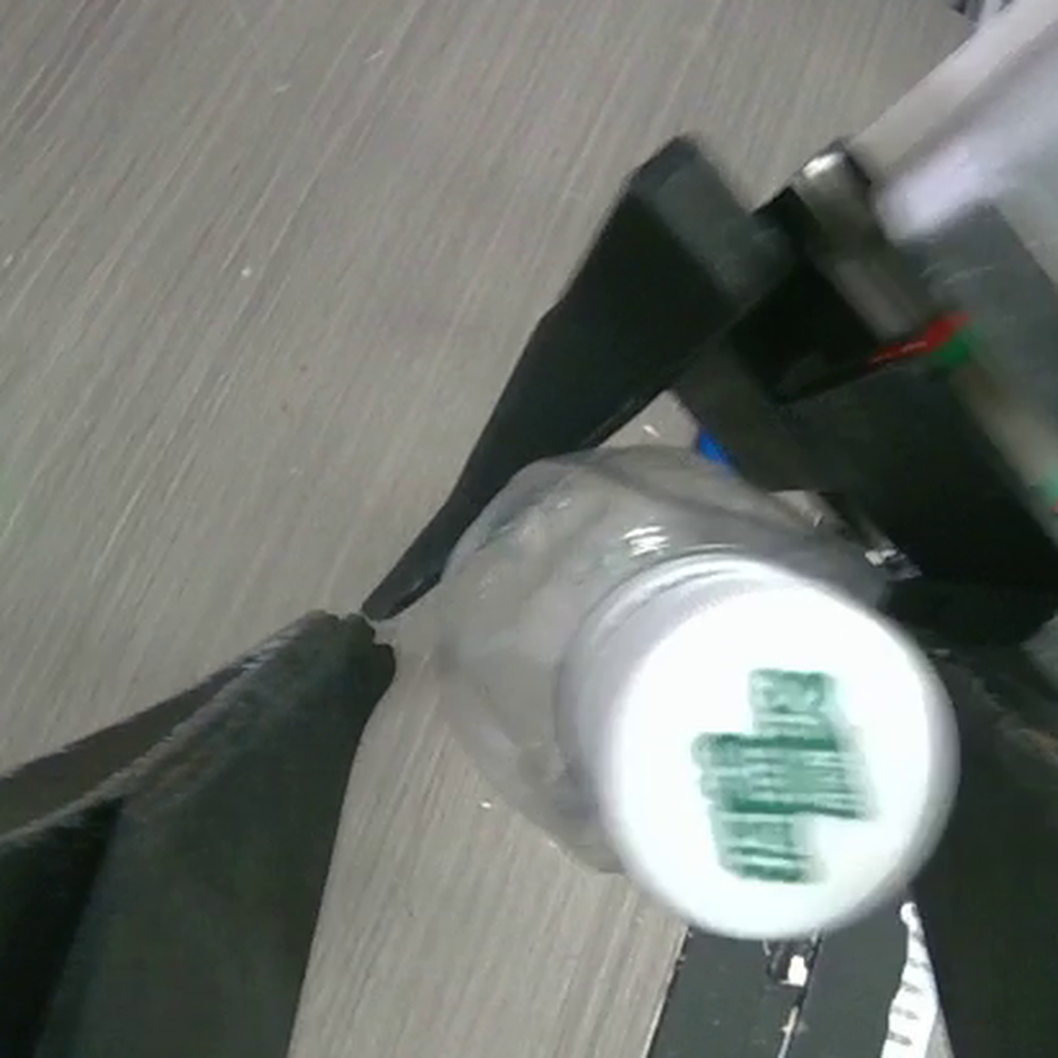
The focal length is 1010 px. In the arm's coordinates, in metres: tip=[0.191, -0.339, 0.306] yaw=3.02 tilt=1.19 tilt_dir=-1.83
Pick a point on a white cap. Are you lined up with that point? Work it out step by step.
White cap: at (761, 725)
Going straight down, the gripper lands at: (405, 747)
Offset right in the picture ≈ -0.009 m (measured parallel to the ground, though from here the point appears right of the landing spot)
Offset up in the picture ≈ -0.019 m (measured parallel to the ground, though from here the point appears above the landing spot)
Picture right, in the arm's axes = (cos(yaw), sin(yaw)) = (cos(3.02), sin(3.02)) = (-0.993, 0.121)
Picture up, in the arm's axes = (-sin(yaw), cos(yaw)) = (-0.121, -0.993)
Move = offset right × picture right + offset up × picture up = -0.009 × (-0.993, 0.121) + (-0.019) × (-0.121, -0.993) = (0.011, 0.018) m
New position = tip + move = (0.191, -0.339) + (0.011, 0.018) = (0.202, -0.321) m
Distance to move = √(0.011² + 0.018²) = 0.021 m
Lined up (within 0.02 m)? 0.021 ≥ 0.02, so no
